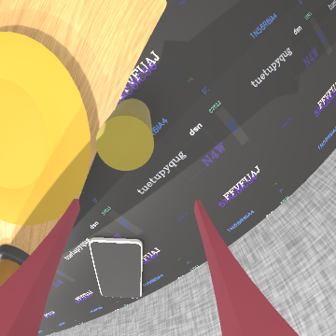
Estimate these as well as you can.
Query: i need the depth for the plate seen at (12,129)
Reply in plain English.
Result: Approximately 0.180 m.
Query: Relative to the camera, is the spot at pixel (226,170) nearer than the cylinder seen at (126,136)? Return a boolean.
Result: False
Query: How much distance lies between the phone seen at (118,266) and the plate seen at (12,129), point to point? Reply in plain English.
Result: 0.228 m or so.
